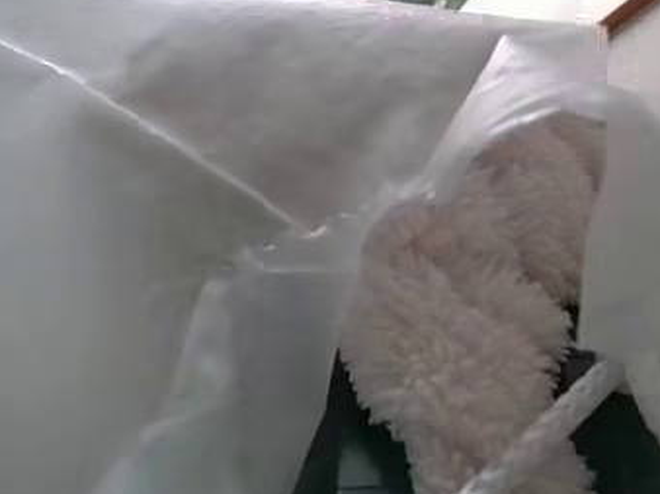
<question>Any idea how far the towel seen at (x=457, y=336) is from the spot at (x=309, y=204)?</question>
<answer>The distance is about 0.038 m.</answer>
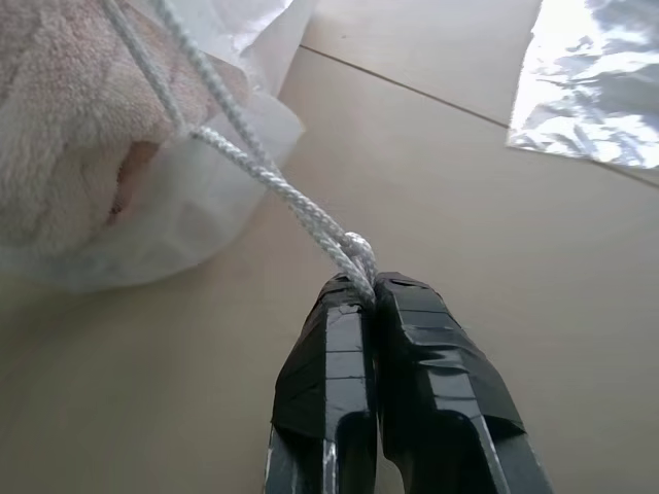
<question>Any idea how far the spot at (x=517, y=133) is from the spot at (x=391, y=457)?</question>
<answer>The distance is about 0.166 m.</answer>
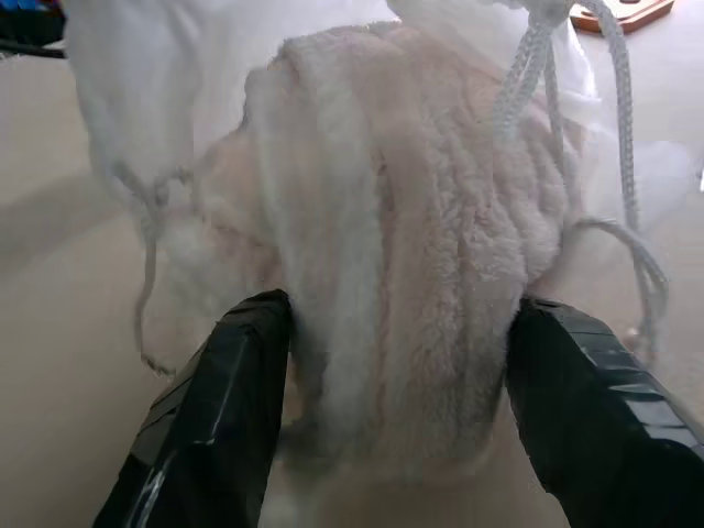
<question>Any idea how far the spot at (x=176, y=400) is from the towel seen at (x=384, y=242)?</question>
<answer>The distance is about 0.041 m.</answer>
